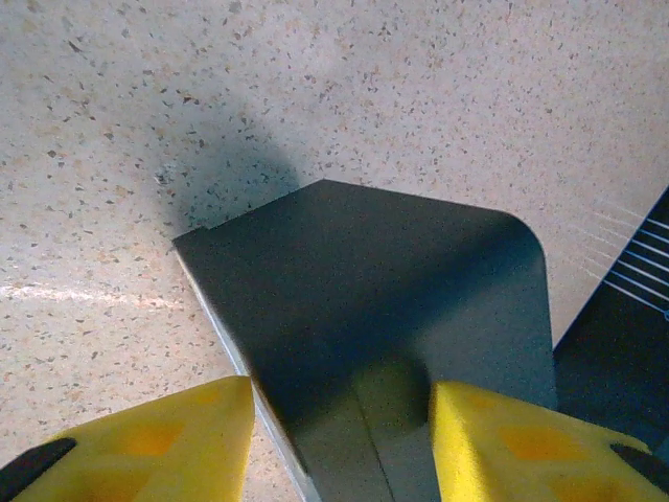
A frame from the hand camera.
1. What is the distance between the tin @ (397, 282) and the worktop @ (418, 83), measured point to point in inches? A rough figure will do. Digits only.
7
2. Which one is less deep in the scene, the worktop @ (418, 83) or the tin @ (397, 282)?
tin
3. Depth reading at the point at (592, 311) in inches? A rough figure will do. Digits only.
25
4. Give an estimate of the distance between the point at (564, 284) and the point at (174, 363). (in inches) A rough figure will do. Digits only.
19
5. How far into the scene is the point at (366, 162), counting from the camera in inches? A rough figure will do. Digits only.
9
